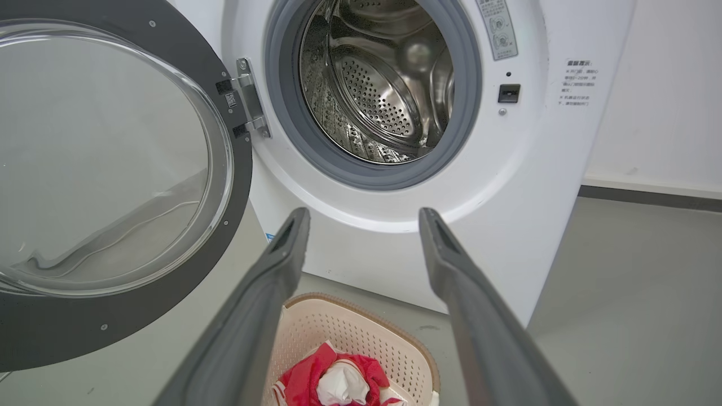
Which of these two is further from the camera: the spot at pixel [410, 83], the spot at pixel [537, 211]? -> the spot at pixel [410, 83]
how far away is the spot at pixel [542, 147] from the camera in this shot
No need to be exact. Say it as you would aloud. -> thirty-four centimetres
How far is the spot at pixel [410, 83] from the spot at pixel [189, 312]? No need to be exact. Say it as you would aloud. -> eighty-five centimetres
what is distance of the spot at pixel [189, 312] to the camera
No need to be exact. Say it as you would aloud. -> seventy-three centimetres
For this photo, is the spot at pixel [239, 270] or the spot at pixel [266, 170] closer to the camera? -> the spot at pixel [266, 170]
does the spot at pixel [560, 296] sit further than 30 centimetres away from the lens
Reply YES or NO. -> YES
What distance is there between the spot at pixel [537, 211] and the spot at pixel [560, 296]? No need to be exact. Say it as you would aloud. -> thirty-nine centimetres
